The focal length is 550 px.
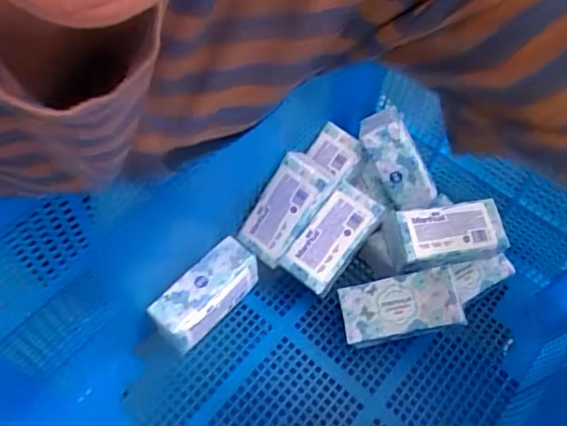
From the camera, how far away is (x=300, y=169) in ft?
2.814

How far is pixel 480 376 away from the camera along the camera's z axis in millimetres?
879

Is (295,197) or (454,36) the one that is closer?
(454,36)

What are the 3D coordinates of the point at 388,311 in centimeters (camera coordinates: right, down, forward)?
(15.6, 14.6, 81.7)

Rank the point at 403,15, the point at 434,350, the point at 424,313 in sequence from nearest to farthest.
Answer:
the point at 403,15
the point at 424,313
the point at 434,350

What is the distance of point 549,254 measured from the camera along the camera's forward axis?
2.917ft

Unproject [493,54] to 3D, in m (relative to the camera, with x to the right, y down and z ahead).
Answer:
(0.083, -0.063, 0.218)

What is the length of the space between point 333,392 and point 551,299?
0.391 meters

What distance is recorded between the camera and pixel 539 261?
0.912 meters

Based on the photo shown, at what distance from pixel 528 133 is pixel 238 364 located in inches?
27.95

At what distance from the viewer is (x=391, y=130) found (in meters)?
0.831

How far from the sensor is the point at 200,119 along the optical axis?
0.952 feet

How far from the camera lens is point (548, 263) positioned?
0.899 metres

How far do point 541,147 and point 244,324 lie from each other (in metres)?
0.720

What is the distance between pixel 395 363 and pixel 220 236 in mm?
344

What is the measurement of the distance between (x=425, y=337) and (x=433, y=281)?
14.1cm

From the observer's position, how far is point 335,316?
35.52 inches

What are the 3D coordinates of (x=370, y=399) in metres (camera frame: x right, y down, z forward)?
(0.135, 0.286, 0.849)

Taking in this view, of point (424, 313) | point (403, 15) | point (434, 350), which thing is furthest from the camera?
point (434, 350)

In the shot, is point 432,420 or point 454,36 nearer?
point 454,36

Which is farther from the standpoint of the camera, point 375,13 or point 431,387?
point 431,387

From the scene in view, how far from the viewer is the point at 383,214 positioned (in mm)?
864

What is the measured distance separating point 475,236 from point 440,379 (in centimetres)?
23.4
